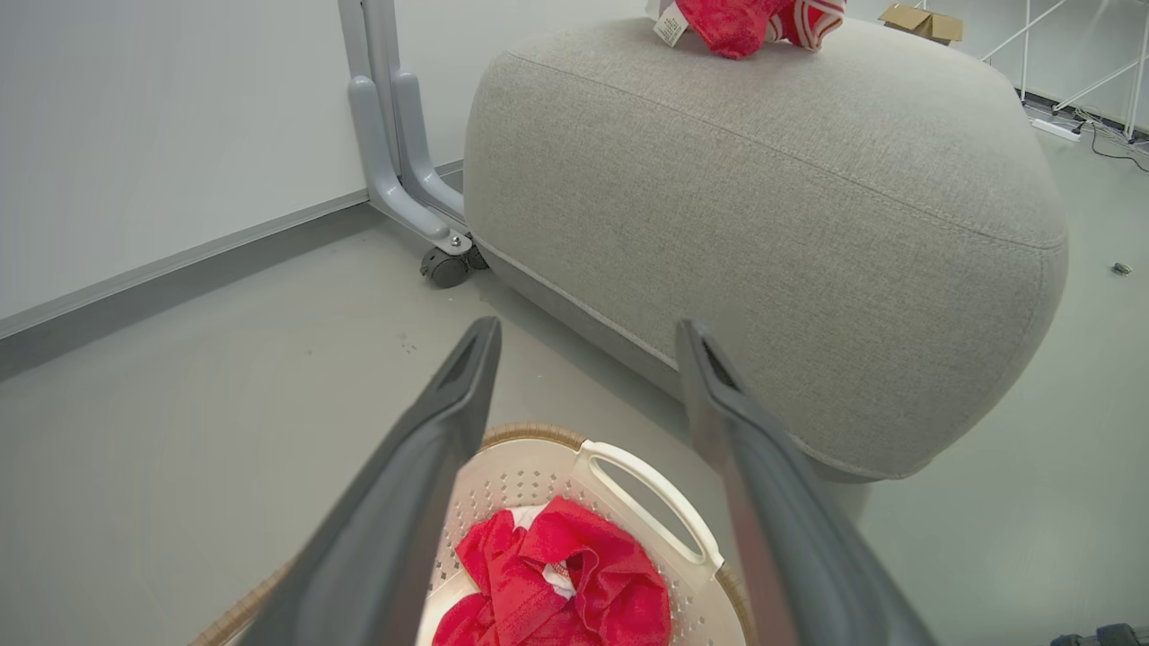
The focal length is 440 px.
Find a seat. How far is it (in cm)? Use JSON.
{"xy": [764, 205], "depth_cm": 32.1}
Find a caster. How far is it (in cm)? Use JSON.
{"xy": [444, 266], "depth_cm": 61.6}
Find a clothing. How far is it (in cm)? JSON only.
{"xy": [556, 584], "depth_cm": 31.8}
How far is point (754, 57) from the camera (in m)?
0.39
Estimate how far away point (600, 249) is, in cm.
41.9
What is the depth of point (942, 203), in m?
0.28
